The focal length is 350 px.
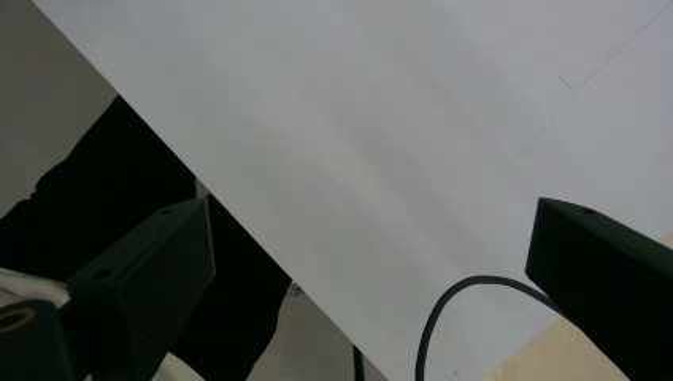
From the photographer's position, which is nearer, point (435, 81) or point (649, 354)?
point (649, 354)

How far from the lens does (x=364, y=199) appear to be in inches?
11.68

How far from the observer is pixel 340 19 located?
29.2 centimetres

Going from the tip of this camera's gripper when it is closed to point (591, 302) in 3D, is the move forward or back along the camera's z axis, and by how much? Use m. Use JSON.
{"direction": "back", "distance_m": 0.036}

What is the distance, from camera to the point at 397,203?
29.4 centimetres

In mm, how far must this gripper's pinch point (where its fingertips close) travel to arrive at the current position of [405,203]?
188

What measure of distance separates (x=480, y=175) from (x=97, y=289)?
28.2 centimetres

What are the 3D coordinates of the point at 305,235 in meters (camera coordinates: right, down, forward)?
(-0.027, 0.040, 0.303)

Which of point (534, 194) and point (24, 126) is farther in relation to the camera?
point (24, 126)

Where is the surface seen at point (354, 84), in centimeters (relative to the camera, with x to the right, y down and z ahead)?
(1.6, -8.9, 29.3)

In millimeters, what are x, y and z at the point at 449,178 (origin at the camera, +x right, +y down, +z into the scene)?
(95, -10, 289)

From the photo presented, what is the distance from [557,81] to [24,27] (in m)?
1.49

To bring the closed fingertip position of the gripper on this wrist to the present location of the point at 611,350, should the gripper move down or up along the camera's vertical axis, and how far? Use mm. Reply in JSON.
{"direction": "down", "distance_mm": 27}

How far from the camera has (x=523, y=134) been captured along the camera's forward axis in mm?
281

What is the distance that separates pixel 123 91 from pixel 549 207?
1.150ft

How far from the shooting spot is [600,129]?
0.28 m

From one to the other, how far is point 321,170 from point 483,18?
183mm

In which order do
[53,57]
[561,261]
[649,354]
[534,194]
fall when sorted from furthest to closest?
[53,57], [534,194], [561,261], [649,354]

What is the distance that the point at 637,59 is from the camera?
0.27 meters

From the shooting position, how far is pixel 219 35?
0.30m

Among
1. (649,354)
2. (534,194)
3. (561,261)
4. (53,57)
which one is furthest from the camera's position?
(53,57)

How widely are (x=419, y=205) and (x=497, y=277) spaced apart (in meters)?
0.09

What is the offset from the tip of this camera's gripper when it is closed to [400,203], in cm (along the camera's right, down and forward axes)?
(4.6, 0.5, 18.1)

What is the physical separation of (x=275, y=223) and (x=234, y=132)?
0.09 m

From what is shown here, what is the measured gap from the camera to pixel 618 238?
0.07 m

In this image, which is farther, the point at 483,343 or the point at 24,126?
the point at 24,126

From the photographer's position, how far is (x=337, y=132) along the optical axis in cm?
29.6
